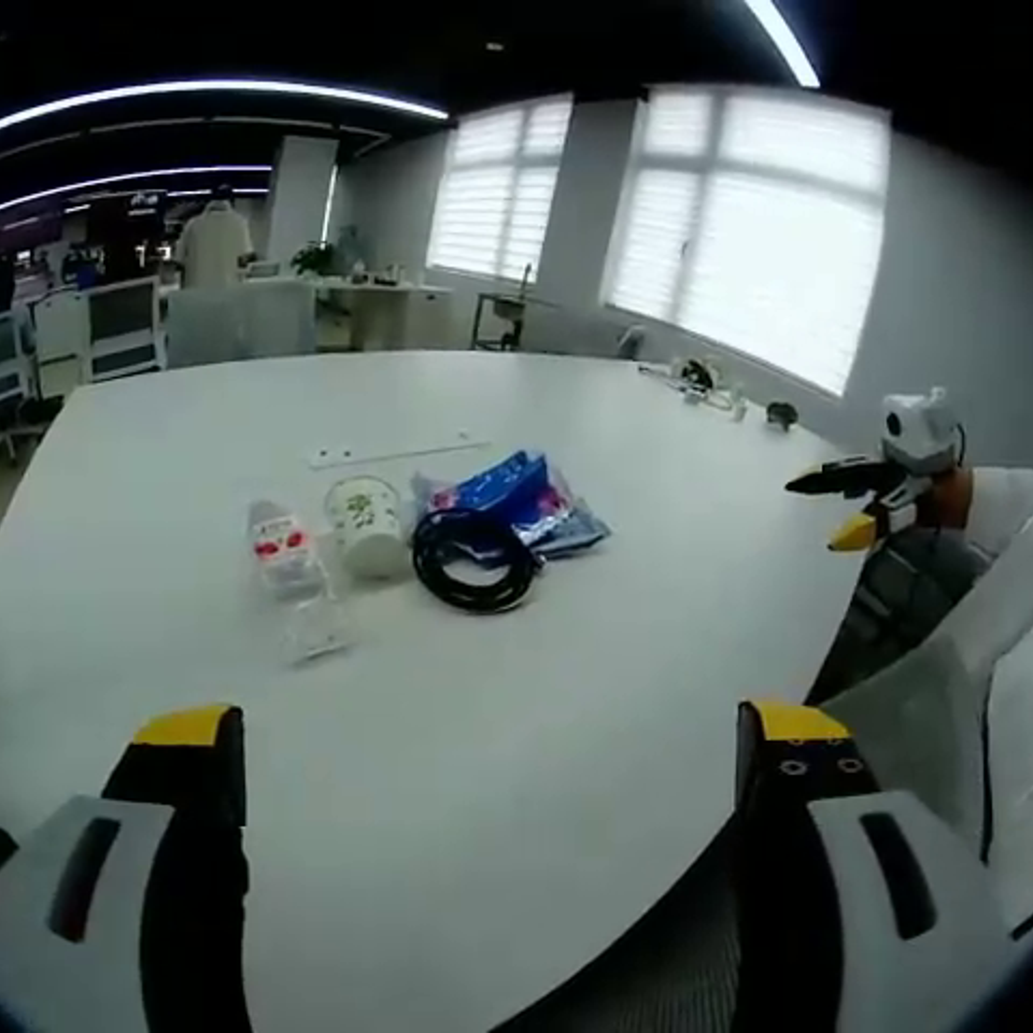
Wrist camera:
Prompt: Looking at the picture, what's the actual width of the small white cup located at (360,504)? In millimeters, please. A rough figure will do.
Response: 56

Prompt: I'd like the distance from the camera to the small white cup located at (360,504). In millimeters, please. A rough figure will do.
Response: 397

